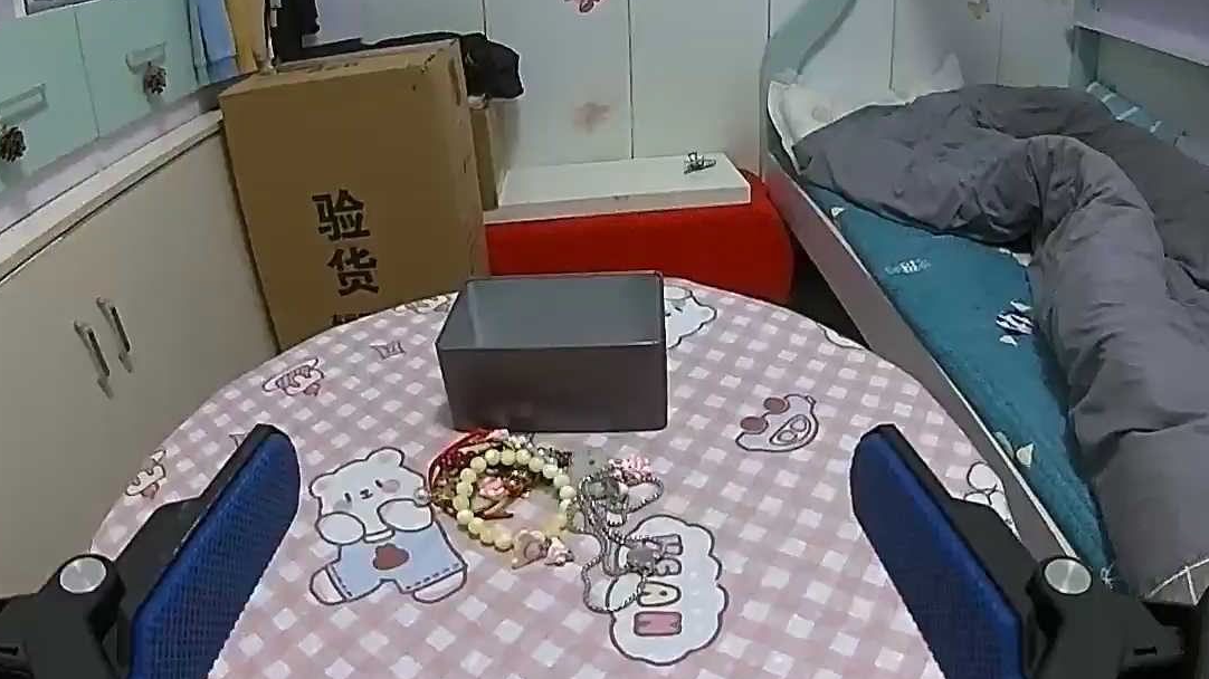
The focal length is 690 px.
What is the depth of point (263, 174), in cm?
122.9
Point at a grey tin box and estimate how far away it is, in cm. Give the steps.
Position in the image: (571, 351)
Opposite edges: (438, 358), (665, 350)
Span in pixels = sqrt((665 - 438)^2 + (358 - 350)^2) = 227 px
Physical span: about 13.8 cm
Distance = focal length * physical span / span in pixels = 690 * 13.8 / 227 = 41.9 cm
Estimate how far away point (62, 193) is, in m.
0.868
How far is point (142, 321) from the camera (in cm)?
93.4
